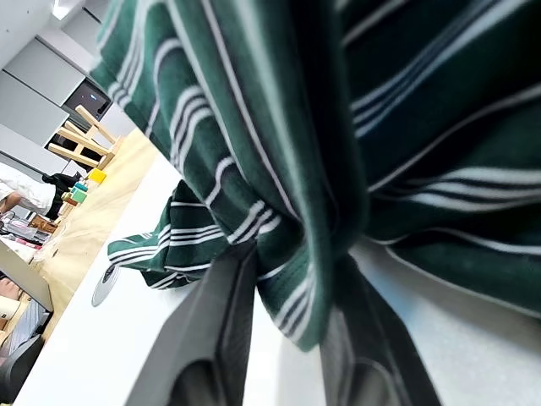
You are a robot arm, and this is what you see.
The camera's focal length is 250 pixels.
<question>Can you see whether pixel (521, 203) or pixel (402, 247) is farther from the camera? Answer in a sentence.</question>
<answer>My answer is pixel (402, 247).</answer>
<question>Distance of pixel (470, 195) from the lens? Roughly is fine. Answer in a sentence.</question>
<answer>Its depth is about 3 in.</answer>
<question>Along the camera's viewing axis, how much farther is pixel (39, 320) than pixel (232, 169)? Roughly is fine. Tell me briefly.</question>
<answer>About 13 in.</answer>
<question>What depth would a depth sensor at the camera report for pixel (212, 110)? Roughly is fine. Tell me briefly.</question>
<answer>About 3 in.</answer>
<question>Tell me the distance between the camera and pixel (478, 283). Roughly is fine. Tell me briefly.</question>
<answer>Depth: 3 in.</answer>
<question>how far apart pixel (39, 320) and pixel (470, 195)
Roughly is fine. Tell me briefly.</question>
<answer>Straight line: 23 in.</answer>
